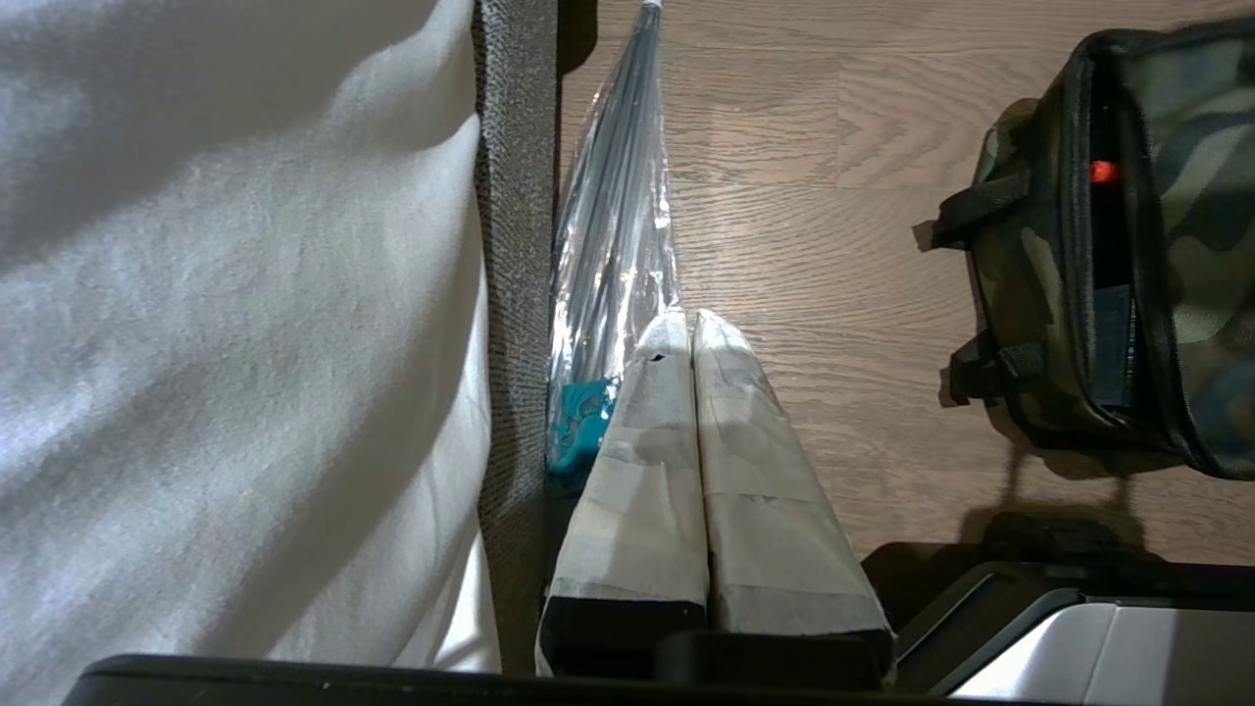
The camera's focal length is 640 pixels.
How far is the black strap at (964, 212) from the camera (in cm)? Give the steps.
True span ≈ 9.4 cm
Endpoints: (933, 234), (1022, 172)
Span in the image = √((1022 − 933)² + (234 − 172)²) = 108 px
Distance = focal length × true span ÷ span in the image = 640 × 9.4 ÷ 108 = 55.7 cm
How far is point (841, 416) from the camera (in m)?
0.594
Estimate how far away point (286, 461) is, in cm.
12.2
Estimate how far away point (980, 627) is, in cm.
35.6
